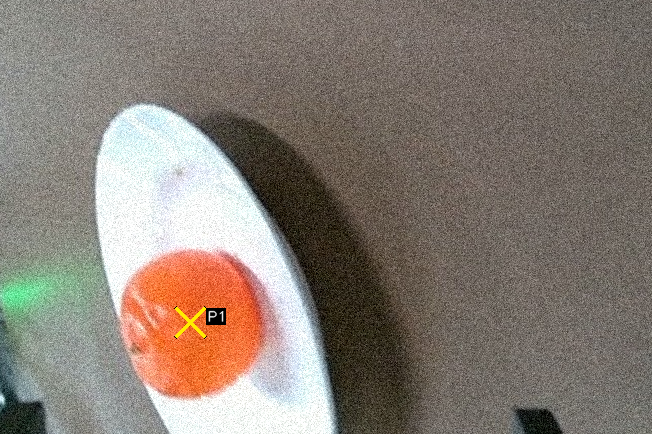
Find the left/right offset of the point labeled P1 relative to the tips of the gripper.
Roughly 5.7 cm to the left for the point labeled P1.
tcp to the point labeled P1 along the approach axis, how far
Looks like 20.8 cm.
